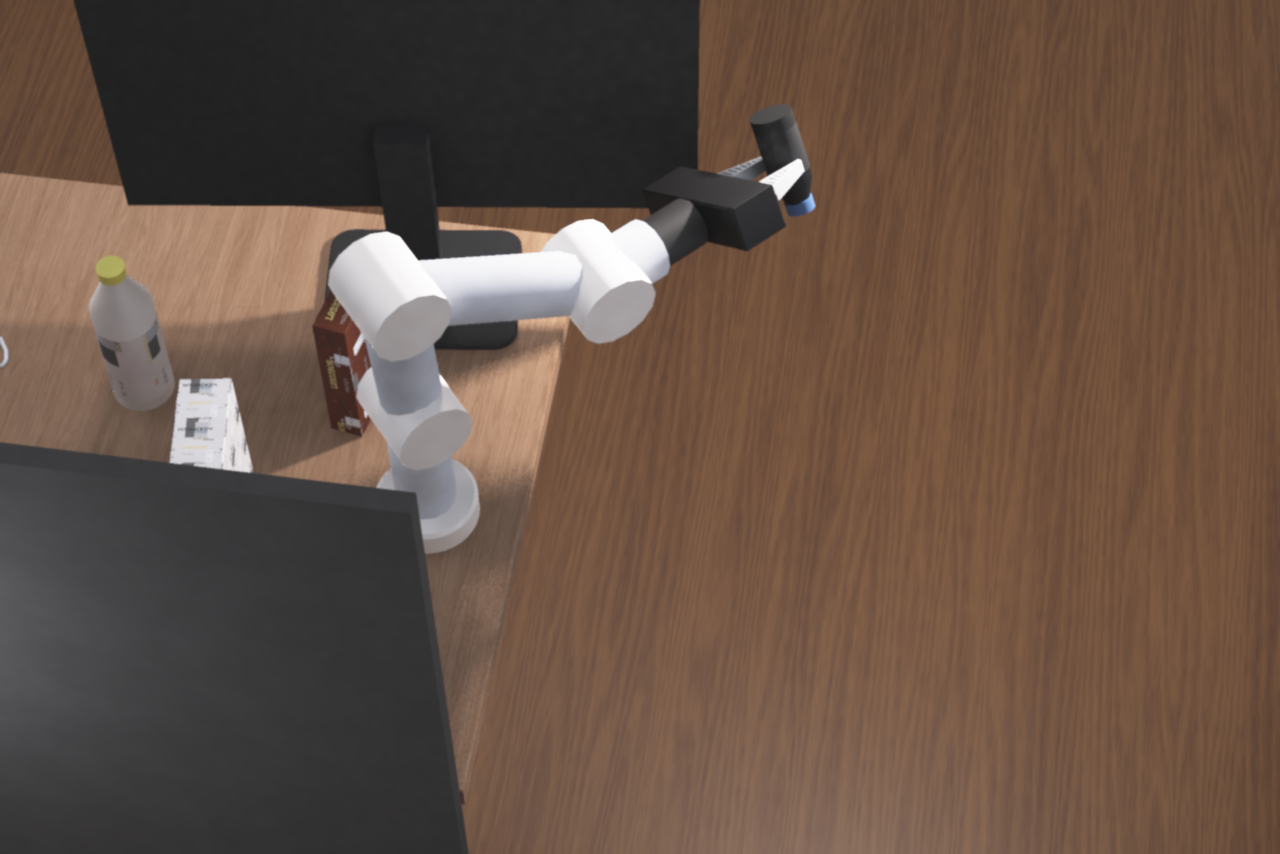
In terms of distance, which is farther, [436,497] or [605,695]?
[605,695]

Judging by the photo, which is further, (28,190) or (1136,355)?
(1136,355)

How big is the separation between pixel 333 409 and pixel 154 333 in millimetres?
206

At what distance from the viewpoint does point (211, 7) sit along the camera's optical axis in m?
2.494

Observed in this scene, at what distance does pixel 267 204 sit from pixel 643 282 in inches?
20.16

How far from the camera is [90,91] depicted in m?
4.278

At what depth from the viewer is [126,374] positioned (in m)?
2.709

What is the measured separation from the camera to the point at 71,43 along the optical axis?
4.345 meters

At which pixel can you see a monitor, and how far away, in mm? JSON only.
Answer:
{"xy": [398, 109], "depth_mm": 2609}

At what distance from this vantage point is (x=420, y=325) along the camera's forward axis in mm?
2356

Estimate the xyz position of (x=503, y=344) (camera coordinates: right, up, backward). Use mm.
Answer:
(-152, 92, -2801)

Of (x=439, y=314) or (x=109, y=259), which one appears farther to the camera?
(x=109, y=259)

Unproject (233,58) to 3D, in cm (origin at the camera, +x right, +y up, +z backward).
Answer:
(-41.3, 37.4, -255.2)

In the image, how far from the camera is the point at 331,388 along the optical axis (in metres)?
2.681

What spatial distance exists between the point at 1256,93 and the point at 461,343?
196.3 centimetres

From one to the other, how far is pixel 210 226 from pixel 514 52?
551 mm

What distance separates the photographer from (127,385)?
272.6 cm

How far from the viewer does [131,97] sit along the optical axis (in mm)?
2601
